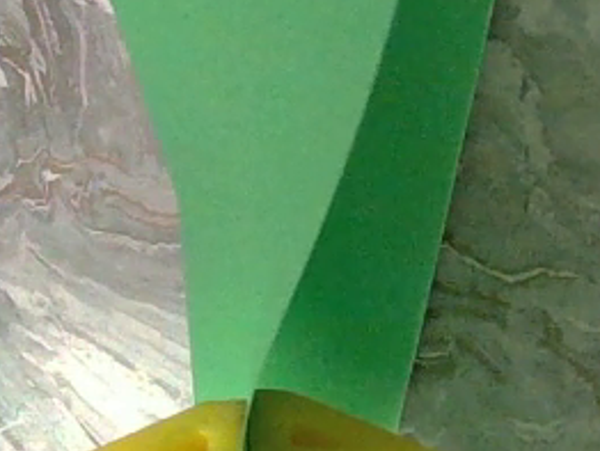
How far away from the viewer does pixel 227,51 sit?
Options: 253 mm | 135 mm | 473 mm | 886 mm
135 mm
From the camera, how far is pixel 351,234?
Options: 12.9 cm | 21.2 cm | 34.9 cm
12.9 cm
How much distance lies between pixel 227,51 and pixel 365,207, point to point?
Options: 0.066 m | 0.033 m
0.033 m
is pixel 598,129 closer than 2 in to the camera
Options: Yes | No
No
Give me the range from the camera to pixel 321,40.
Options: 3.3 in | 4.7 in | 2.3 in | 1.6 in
4.7 in
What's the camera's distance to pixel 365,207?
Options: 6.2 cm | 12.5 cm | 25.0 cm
12.5 cm
